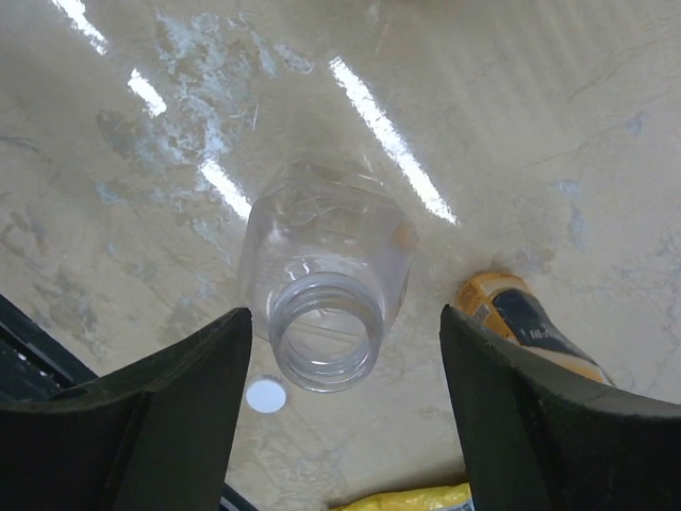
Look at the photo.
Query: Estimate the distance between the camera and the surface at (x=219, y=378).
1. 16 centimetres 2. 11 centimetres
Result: 2.
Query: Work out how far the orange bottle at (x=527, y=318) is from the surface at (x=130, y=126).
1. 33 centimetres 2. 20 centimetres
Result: 1.
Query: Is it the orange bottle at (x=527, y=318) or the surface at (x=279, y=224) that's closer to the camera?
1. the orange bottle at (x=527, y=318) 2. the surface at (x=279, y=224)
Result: 2.
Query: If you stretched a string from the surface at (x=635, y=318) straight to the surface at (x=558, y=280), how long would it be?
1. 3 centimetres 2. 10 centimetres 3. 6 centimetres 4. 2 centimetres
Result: 2.
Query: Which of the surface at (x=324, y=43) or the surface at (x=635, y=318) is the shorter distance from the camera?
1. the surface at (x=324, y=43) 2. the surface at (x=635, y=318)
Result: 1.
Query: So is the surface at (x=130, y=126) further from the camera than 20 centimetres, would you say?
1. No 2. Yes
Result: 2.
